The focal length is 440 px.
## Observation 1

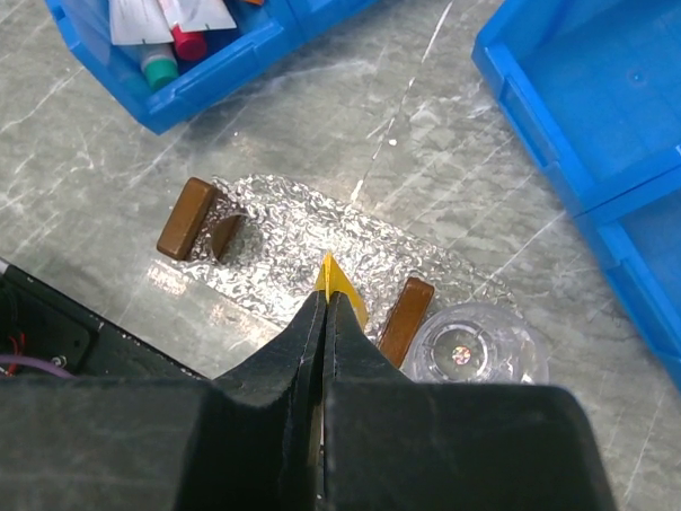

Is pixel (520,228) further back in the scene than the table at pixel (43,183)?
no
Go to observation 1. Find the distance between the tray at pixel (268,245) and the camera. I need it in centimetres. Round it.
39 cm
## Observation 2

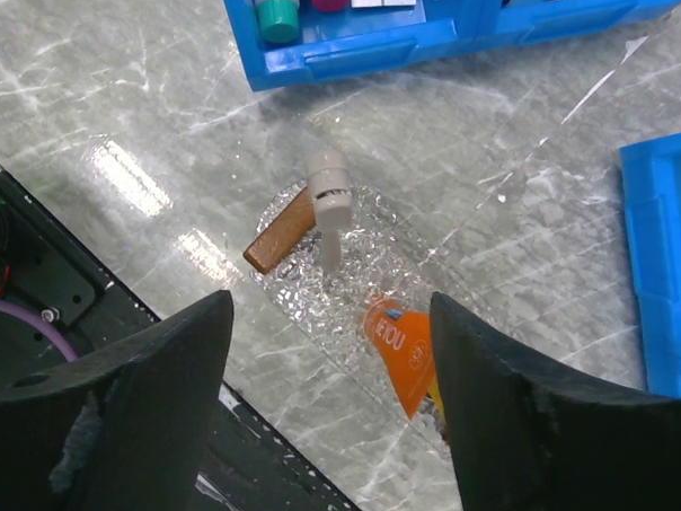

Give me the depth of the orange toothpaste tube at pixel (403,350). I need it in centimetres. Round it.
21 cm
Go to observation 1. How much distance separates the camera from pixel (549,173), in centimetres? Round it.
33 cm
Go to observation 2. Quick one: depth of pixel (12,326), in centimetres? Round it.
33 cm
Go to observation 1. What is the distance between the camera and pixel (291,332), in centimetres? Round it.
11 cm
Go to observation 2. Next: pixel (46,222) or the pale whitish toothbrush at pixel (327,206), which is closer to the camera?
the pale whitish toothbrush at pixel (327,206)
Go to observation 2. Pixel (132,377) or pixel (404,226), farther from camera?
pixel (404,226)
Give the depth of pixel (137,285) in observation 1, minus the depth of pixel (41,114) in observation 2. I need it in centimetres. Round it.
8 cm
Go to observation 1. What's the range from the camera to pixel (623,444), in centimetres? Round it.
34 cm
